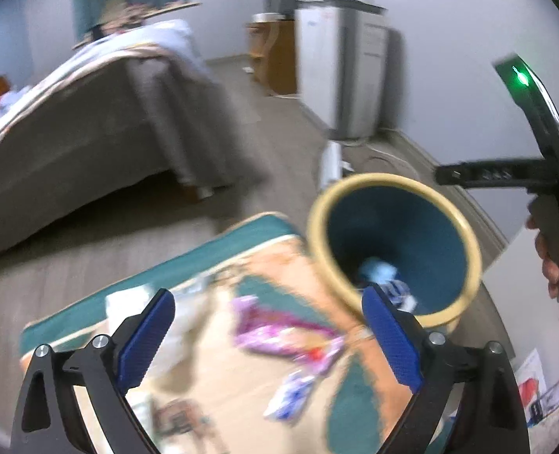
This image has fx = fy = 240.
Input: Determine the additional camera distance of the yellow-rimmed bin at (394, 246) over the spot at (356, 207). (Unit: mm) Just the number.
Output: 62
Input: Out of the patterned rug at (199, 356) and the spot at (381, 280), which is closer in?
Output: patterned rug at (199, 356)
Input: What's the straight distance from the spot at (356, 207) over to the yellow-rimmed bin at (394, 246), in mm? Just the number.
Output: 142
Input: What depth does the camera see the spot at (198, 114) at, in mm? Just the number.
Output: 586
